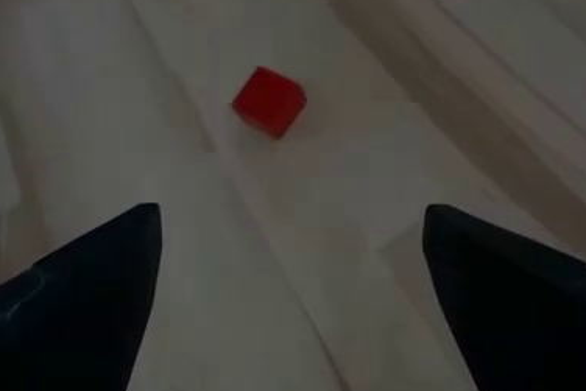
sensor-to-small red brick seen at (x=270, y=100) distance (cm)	29.3
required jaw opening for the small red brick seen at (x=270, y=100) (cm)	3.5
